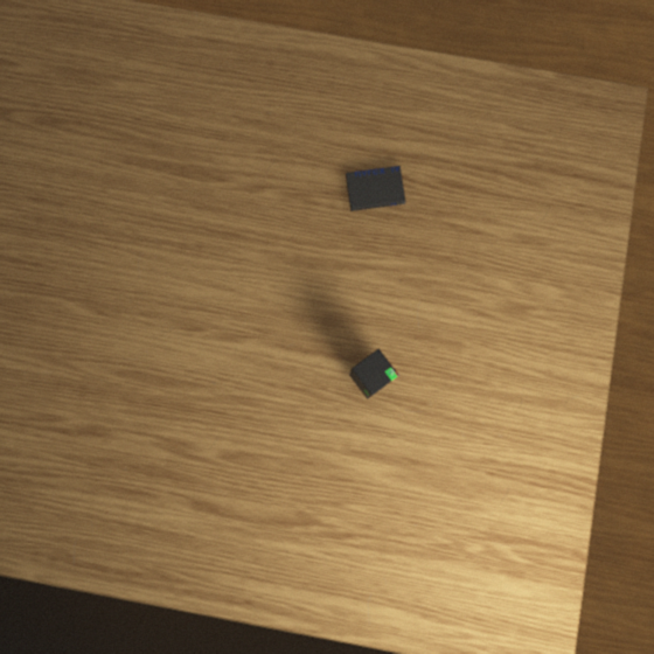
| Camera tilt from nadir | 8° |
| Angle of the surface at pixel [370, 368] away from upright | 90° |
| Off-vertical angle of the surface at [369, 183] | 90° |
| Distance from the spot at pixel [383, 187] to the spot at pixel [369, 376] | 0.214m |
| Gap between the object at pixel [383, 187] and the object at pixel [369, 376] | 0.153m |
